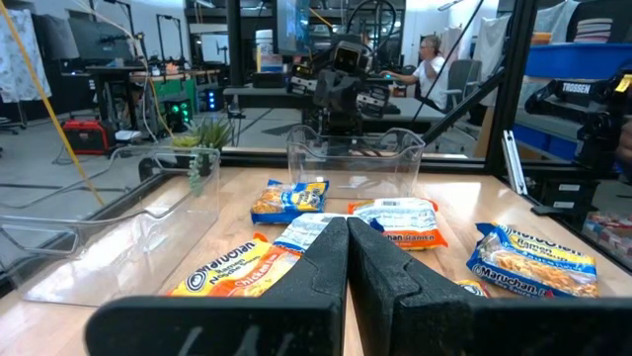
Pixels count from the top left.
Query: What depth would a depth sensor at the camera report for point (49, 161) (metres)? Just the number.
Result: 3.46
Query: What's the camera's distance to point (565, 101) (metres)? Just the number.
Result: 0.72
Query: How far does point (208, 67) lie from the point of view of this shot (metres)? Just the number.
Result: 5.58
Query: What distance is point (221, 45) from the camera at (metres)? Just the number.
Result: 5.41
Query: When you look at this picture and think about how far things are from the camera, which would you say is nearer, point (614, 199) or point (63, 54)?
Result: point (614, 199)
